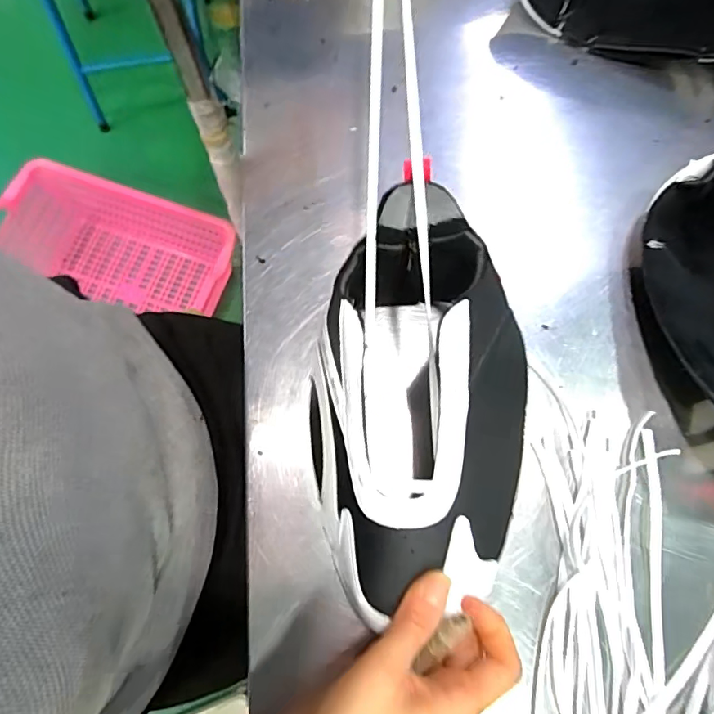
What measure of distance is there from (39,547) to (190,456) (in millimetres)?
203

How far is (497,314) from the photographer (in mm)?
324

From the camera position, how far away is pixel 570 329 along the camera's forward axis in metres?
0.363

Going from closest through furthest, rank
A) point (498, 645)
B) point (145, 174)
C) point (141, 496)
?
point (498, 645) < point (141, 496) < point (145, 174)

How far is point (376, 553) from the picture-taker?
263 mm

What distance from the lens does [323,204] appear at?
1.296 ft

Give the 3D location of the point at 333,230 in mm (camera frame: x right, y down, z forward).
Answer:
(-18, -98, 390)

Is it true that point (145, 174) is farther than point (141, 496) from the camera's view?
Yes

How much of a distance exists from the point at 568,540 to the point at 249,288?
286 mm

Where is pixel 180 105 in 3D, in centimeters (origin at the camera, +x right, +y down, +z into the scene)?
(-47.9, -67.6, 139.0)

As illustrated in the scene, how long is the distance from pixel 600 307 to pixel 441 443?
0.194 m

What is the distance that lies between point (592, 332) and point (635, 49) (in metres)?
0.265

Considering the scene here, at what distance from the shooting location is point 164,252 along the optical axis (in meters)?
1.285

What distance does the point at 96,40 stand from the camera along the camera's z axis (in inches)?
62.77

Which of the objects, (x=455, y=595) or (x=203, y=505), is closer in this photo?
(x=455, y=595)

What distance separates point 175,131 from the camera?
1.431 meters

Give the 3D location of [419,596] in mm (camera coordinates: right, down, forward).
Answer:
(33, 125, 243)

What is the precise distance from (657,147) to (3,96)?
161.8cm

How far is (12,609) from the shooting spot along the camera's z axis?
0.535ft

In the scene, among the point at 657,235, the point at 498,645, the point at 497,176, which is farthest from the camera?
the point at 497,176

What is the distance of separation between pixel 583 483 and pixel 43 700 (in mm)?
310

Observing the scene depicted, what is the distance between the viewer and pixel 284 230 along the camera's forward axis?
38.9 centimetres
